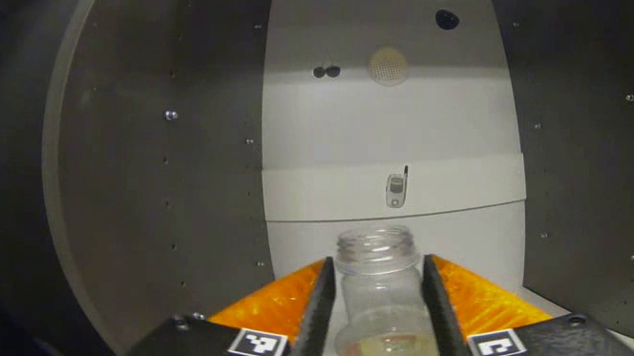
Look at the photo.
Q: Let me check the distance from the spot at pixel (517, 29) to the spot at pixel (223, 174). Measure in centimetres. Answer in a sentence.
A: The spot at pixel (517, 29) and the spot at pixel (223, 174) are 39.2cm apart.
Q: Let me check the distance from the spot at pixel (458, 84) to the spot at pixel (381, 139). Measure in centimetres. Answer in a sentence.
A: The spot at pixel (458, 84) and the spot at pixel (381, 139) are 12.9cm apart.
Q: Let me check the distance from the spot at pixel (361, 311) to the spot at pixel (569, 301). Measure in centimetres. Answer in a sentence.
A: The spot at pixel (361, 311) and the spot at pixel (569, 301) are 29.3cm apart.
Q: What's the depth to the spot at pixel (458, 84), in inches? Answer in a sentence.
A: The depth of the spot at pixel (458, 84) is 13.1in.
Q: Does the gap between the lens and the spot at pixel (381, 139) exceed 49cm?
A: No.
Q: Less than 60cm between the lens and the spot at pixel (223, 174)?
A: Yes.
